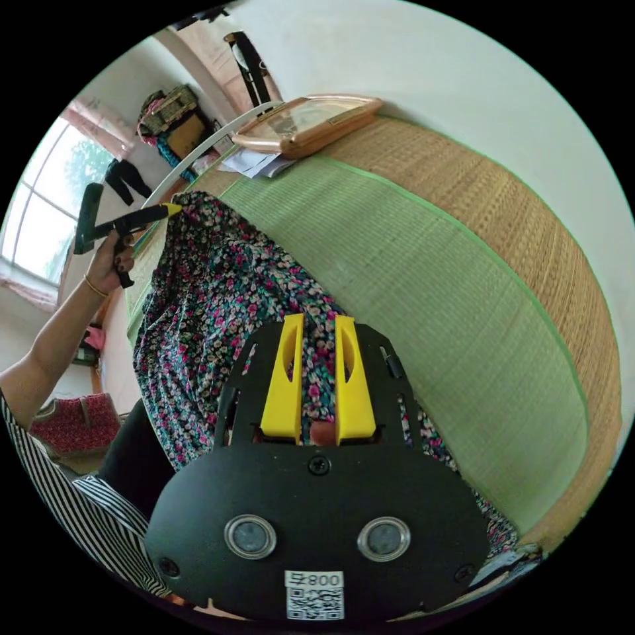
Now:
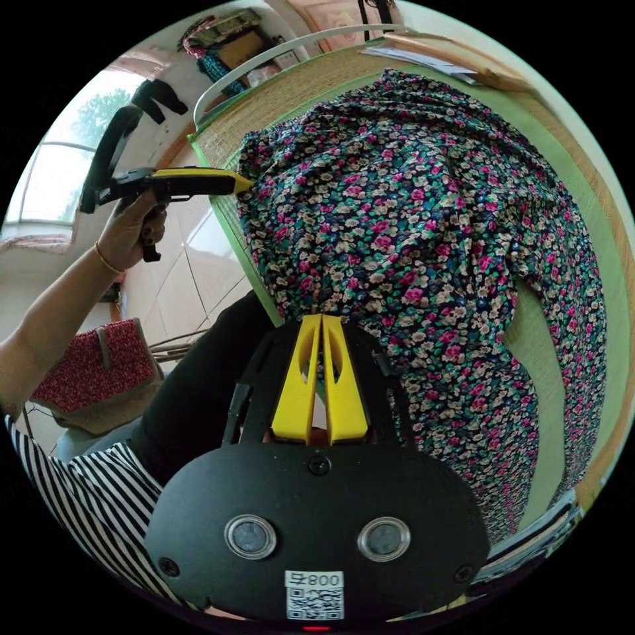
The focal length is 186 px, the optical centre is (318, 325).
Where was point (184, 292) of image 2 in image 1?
hidden
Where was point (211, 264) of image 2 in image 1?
hidden
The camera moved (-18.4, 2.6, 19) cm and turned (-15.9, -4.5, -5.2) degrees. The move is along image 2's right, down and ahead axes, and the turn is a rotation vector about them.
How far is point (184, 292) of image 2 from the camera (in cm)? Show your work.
In image 1: hidden, so can't triangulate
Depth ≈ 88.5 cm
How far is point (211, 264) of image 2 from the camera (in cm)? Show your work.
In image 1: hidden, so can't triangulate
Depth ≈ 77.5 cm
